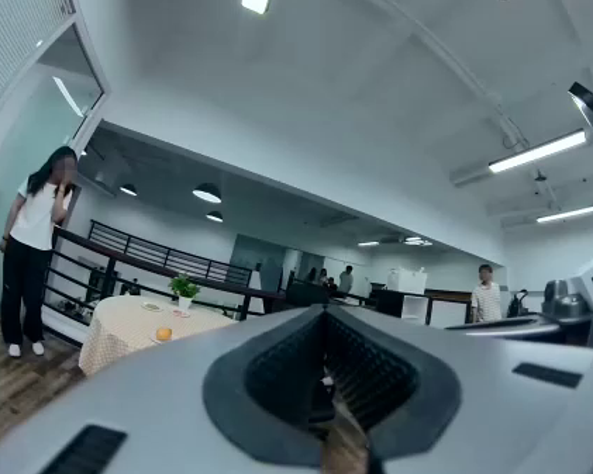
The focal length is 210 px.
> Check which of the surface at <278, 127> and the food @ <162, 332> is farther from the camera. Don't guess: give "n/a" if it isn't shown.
the surface at <278, 127>
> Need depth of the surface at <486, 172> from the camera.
2.81m
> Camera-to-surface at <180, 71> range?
1.95m
